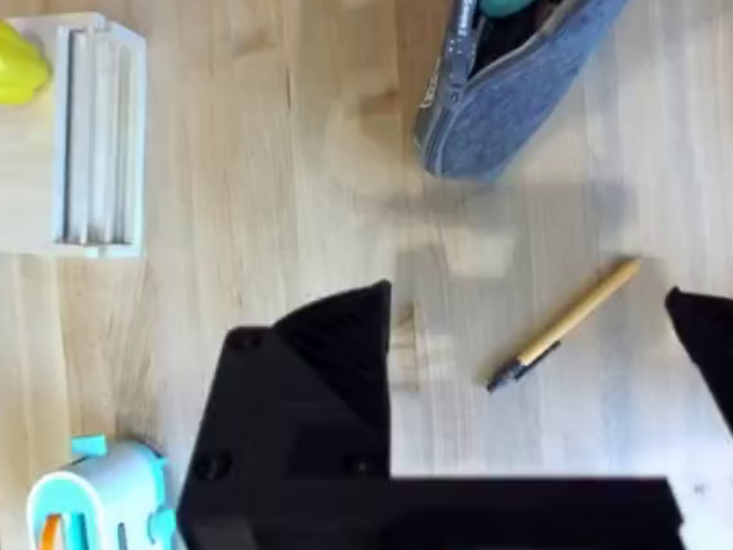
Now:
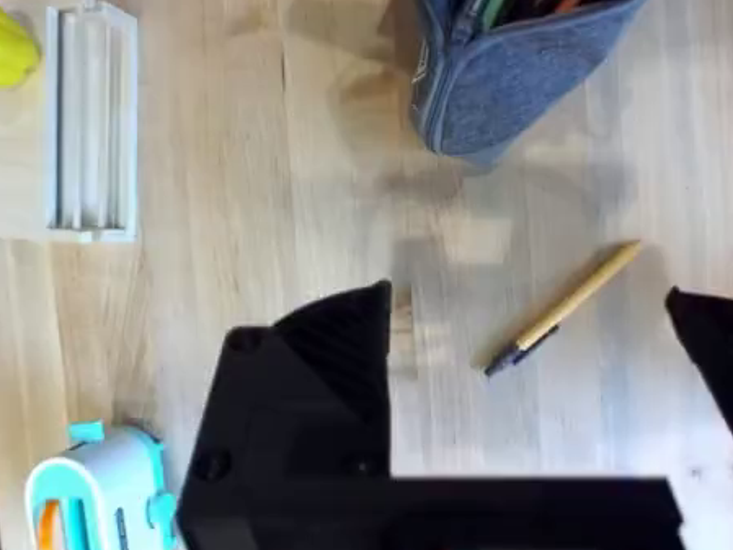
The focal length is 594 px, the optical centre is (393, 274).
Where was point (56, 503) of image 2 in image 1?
[57, 518]
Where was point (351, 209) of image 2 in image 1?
[355, 225]
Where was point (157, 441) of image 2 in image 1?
[159, 456]
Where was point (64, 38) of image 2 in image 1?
[74, 57]
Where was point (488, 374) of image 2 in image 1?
[491, 389]
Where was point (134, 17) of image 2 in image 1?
[143, 37]
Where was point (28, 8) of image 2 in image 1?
[39, 29]
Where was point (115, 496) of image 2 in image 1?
[116, 511]
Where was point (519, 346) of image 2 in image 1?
[521, 362]
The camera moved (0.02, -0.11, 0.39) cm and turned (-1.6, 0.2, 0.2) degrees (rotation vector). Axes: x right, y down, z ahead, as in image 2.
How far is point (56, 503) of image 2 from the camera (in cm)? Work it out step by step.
In image 1: (57, 518)
Lens distortion: small
Corrected for the turn = (57, 518) rotated by (1.6, -0.2, -0.2) degrees = (59, 500)
Parallax in x = 59 − 56 = 3 px, too small to triangulate
Depth by eye ≈ 43.7 cm
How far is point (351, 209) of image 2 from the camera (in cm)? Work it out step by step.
In image 1: (355, 225)
Lens distortion: small
Corrected for the turn = (355, 225) rotated by (1.6, -0.2, -0.2) degrees = (353, 208)
Parallax in x = 353 − 351 = 2 px, too small to triangulate
Depth by eye ≈ 47.1 cm
